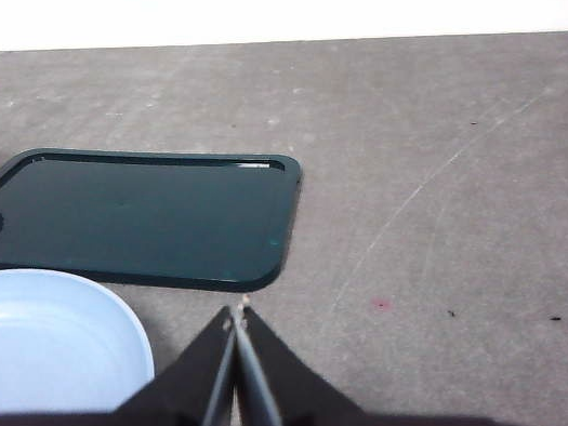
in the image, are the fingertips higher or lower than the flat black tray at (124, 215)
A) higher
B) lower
B
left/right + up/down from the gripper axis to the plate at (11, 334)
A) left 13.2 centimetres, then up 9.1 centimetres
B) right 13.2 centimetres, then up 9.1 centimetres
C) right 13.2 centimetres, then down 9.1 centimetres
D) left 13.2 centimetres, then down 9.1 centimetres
D
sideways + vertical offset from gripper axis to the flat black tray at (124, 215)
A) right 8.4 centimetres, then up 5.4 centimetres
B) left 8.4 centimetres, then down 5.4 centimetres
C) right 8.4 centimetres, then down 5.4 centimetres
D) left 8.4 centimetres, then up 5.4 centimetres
B
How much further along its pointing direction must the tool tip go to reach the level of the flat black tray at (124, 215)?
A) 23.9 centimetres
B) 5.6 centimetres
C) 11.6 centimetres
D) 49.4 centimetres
A
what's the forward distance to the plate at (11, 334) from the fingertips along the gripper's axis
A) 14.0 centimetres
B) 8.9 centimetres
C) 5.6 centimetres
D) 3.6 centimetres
A
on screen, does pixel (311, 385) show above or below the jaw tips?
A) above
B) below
B
